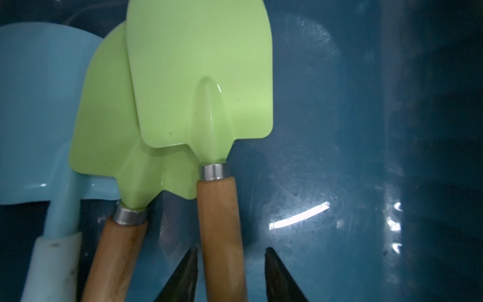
Q1. At what distance from the camera does the top shovel seen at (203, 78) appear? (Unit: centimetres) Tell me briefly.
A1. Somewhere near 8.4 centimetres.

Q2. How long is a straight line from the fingertips to the pale shovel seen at (104, 117)? (Unit: centimetres) Tell me briefly.
A2. Approximately 9.1 centimetres.

Q3. What lateral and vertical jog brings the TCP onto the line toward the top shovel seen at (203, 78)? (Unit: centimetres) Tell me briefly.
A3. Jog 1.5 centimetres to the left and 7.8 centimetres up.

Q4. If I want the jaws centered on the blue shovel seen at (38, 104) vertically in the wrist view, how far up or down do I go? (Unit: centimetres) Tell me briefly.
A4. Looks like 7.0 centimetres up.

Q5. Along the gripper's axis, how far is the blue shovel seen at (38, 104) ahead of the jaws? (Unit: centimetres) Tell me briefly.
A5. The blue shovel seen at (38, 104) is 1.3 centimetres ahead.

Q6. left or right of the jaws: the blue shovel seen at (38, 104)
Tell me briefly.
A6. Left, I think.

